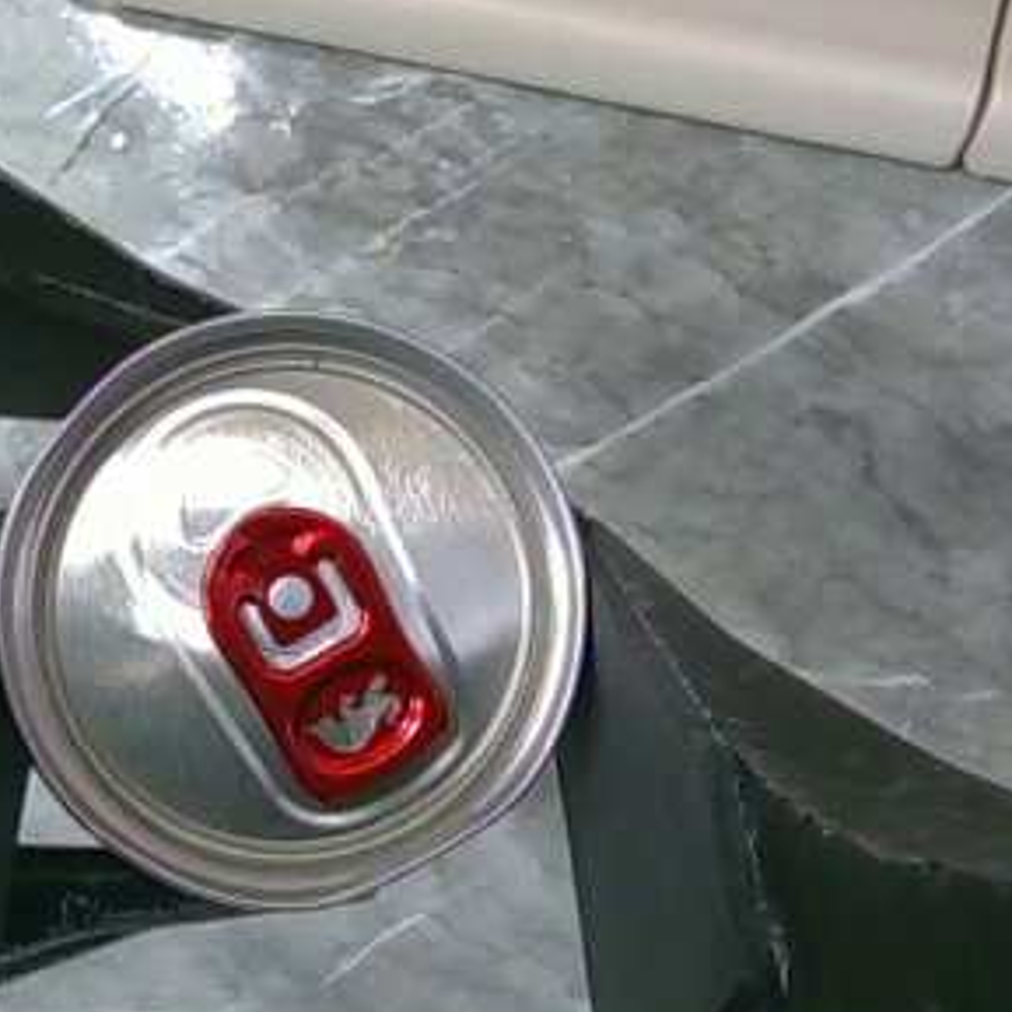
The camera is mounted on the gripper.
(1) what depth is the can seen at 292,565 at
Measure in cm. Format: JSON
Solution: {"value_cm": 12.1}
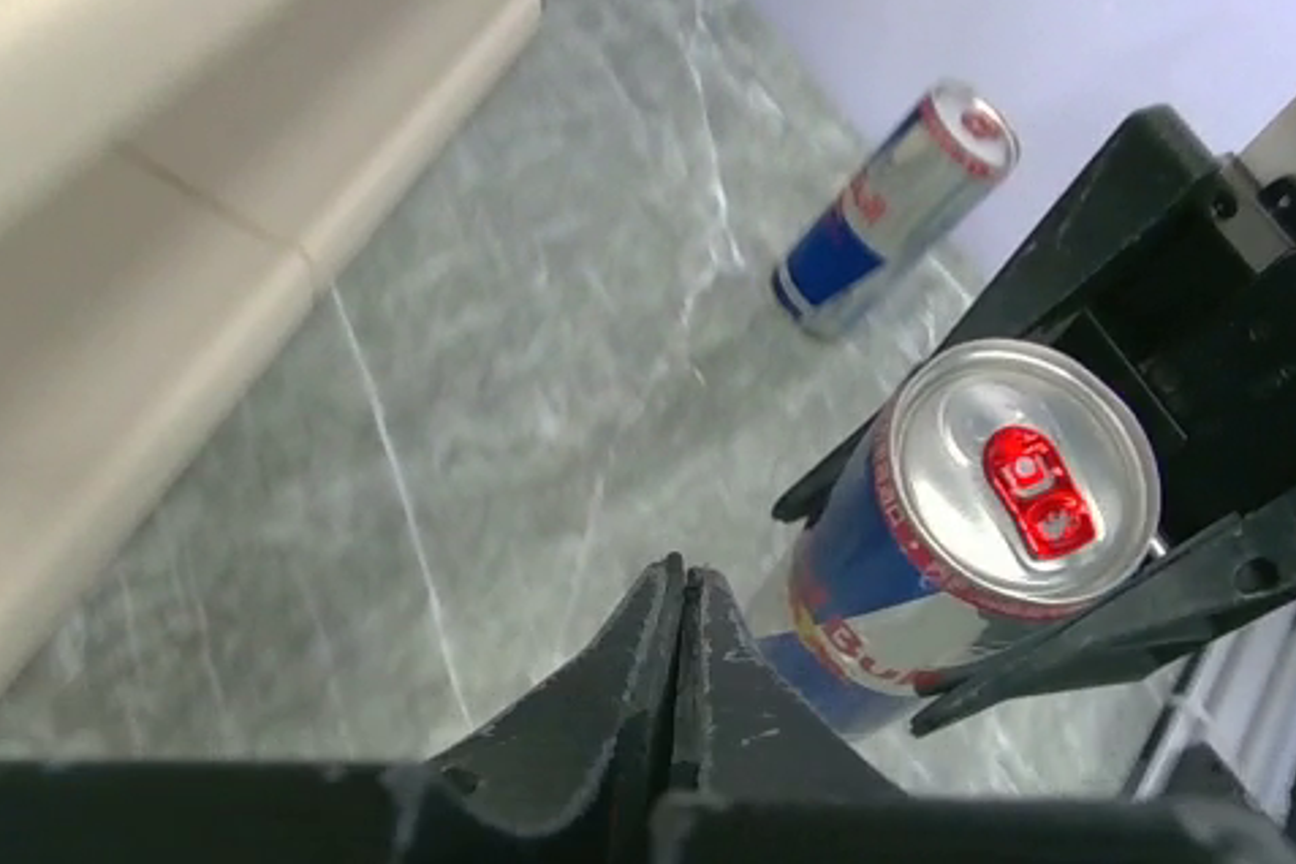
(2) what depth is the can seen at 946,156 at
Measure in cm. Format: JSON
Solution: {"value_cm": 46.4}
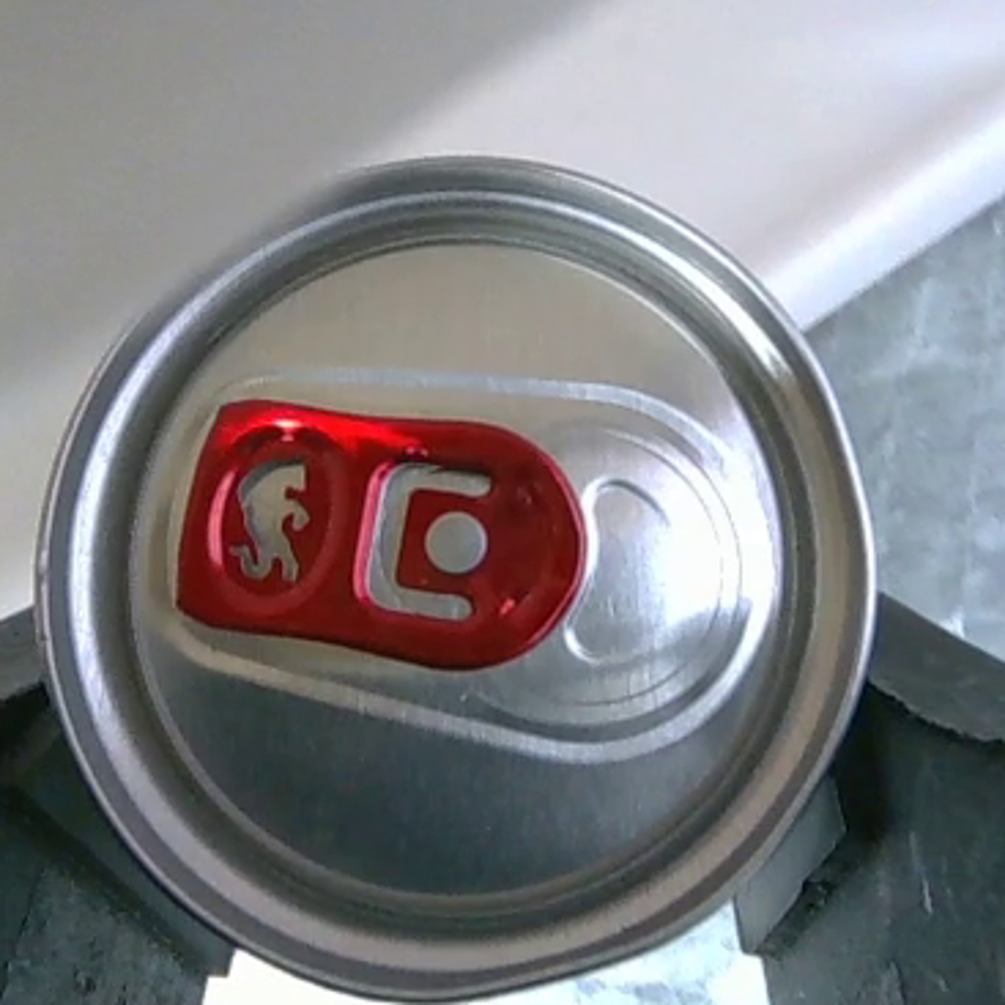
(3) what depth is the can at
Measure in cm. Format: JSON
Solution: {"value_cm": 7.3}
